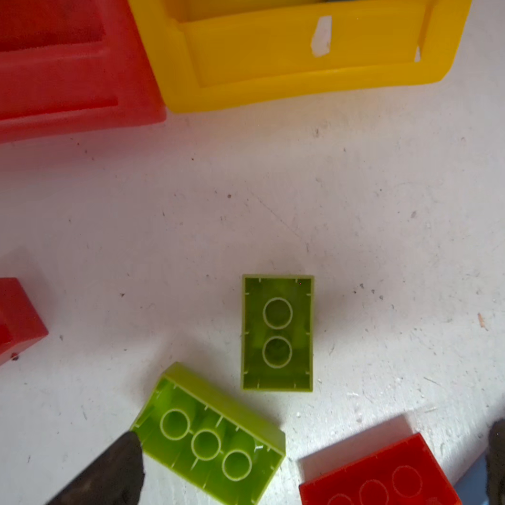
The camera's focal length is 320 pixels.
With x set to the lime green lego at <201, 433>'s center column, would img[:, x:] contain the red lego at <386, 503>'s center?
1. no 2. yes
2
If this photo were flipped horizontally, which side of the red lego at <386, 503> would the lime green lego at <201, 433> appear on, right or left?
1. left 2. right
2
